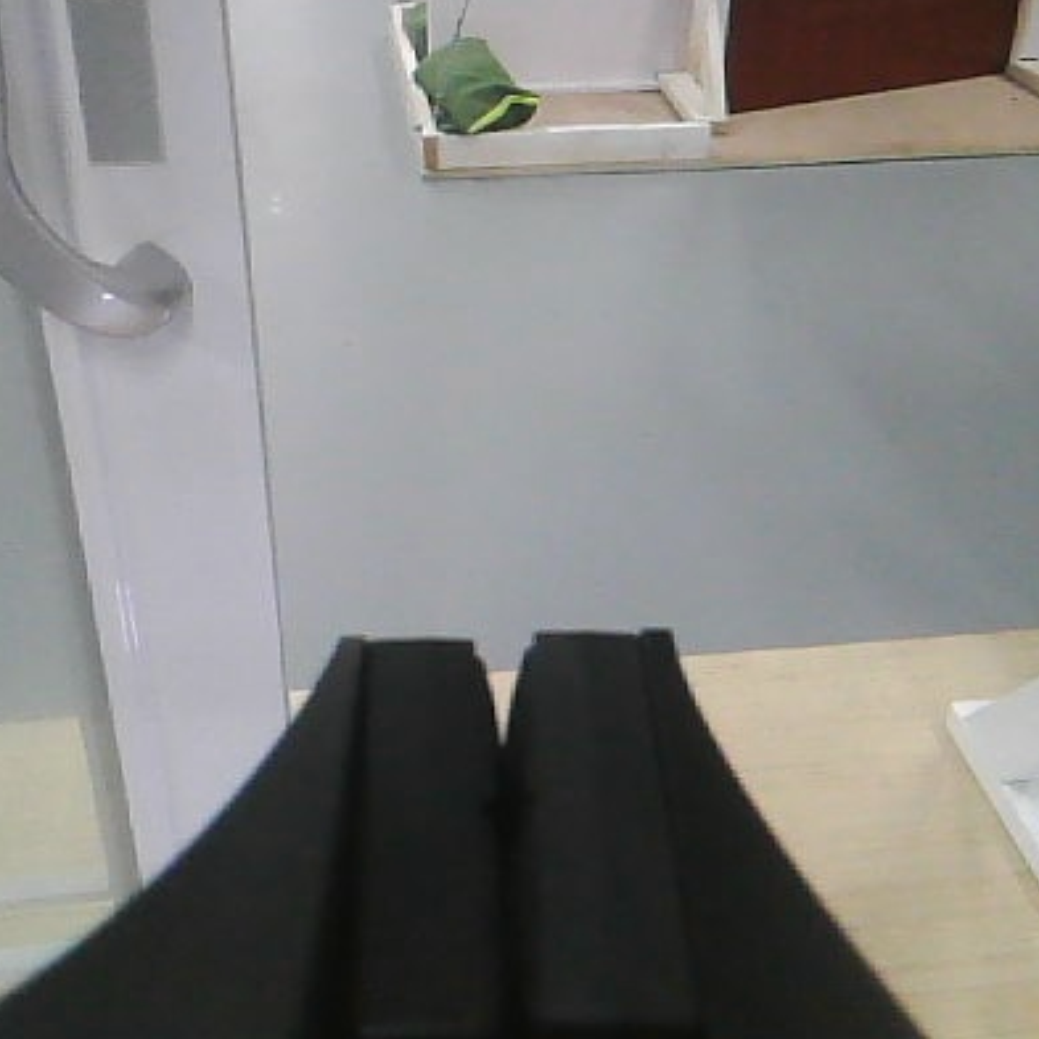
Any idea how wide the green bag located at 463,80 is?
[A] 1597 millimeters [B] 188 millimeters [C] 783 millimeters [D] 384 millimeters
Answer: [B]
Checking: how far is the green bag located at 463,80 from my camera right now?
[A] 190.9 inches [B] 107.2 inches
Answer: [B]
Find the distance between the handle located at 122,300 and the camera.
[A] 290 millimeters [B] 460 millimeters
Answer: [B]
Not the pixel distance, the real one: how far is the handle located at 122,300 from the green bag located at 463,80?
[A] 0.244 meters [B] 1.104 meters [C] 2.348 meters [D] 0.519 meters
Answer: [C]
